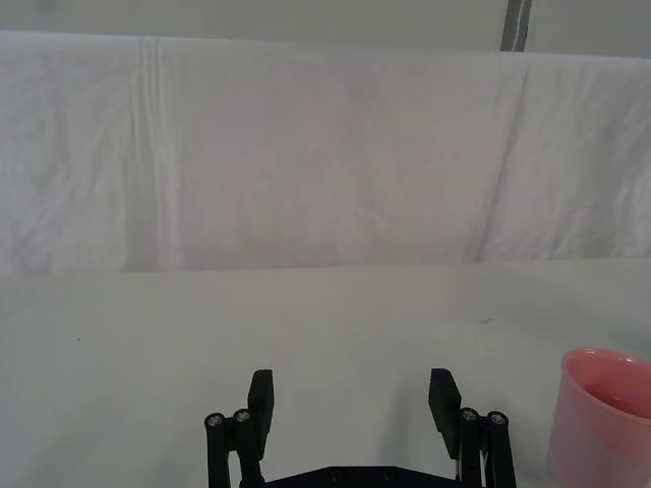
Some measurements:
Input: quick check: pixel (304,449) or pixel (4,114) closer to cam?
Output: pixel (304,449)
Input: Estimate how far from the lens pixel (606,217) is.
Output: approx. 662 mm
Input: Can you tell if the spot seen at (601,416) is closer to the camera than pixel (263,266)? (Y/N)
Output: Y
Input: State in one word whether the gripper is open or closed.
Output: Open
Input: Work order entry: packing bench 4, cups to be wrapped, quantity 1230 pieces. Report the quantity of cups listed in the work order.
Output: The work order lists 1230 pieces.
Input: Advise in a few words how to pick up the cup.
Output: Grip its sides gently, keeping it upright.
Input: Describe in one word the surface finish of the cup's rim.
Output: Glossy
